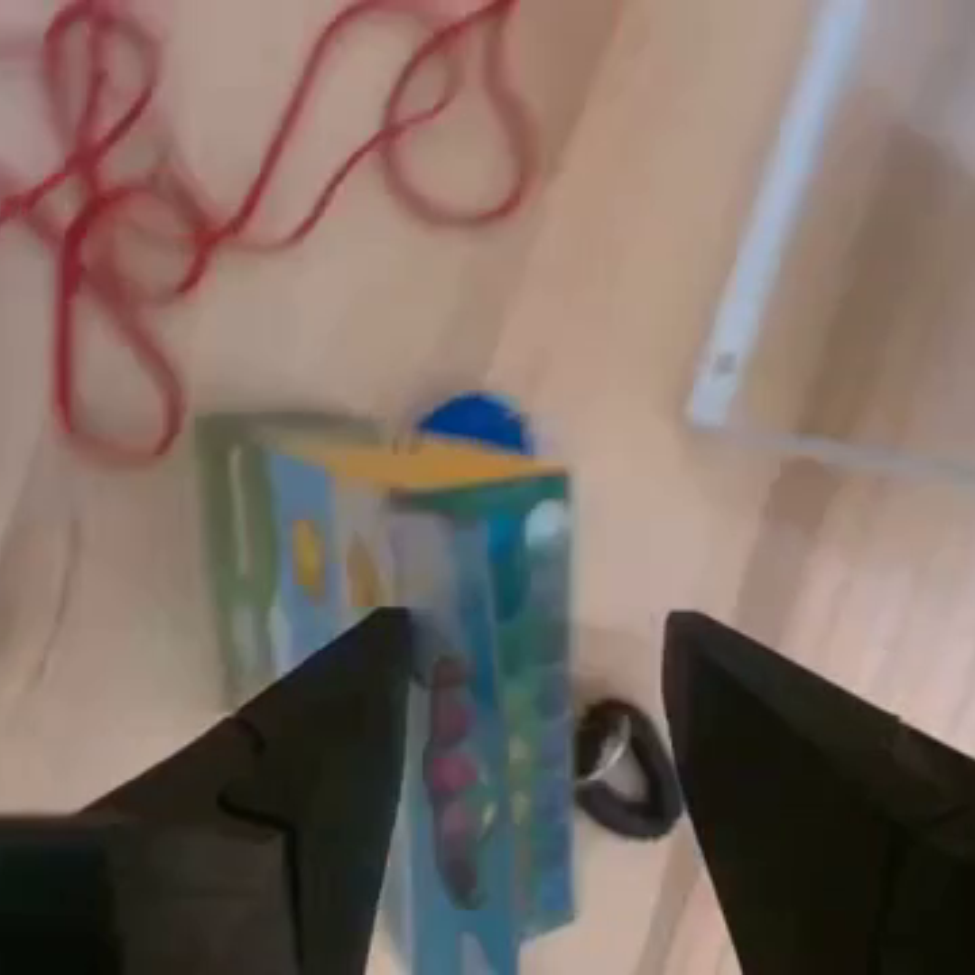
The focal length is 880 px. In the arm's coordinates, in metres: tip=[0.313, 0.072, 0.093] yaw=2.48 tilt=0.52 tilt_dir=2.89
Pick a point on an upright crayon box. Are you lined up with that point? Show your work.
Upright crayon box: at (431, 637)
Going straight down, the gripper lands at: (552, 646)
Gap right in the picture ≈ -0.015 m
Gap up in the picture ≈ 0.003 m
Picture right, in the arm's axes = (cos(yaw), sin(yaw)) = (cos(2.48), sin(2.48)) = (-0.789, 0.614)
Picture up, in the arm's axes = (-sin(yaw), cos(yaw)) = (-0.614, -0.789)
Move = gap right · picture right + gap up · picture up = -0.015 · (-0.789, 0.614) + 0.003 · (-0.614, -0.789) = (0.010, -0.012) m
New position = tip + move = (0.313, 0.072) + (0.010, -0.012) = (0.323, 0.060) m
Length of the move = √(0.010² + (-0.012)²) = 0.016 m
Lined up (within 0.02 m)? 0.016 < 0.02, so yes
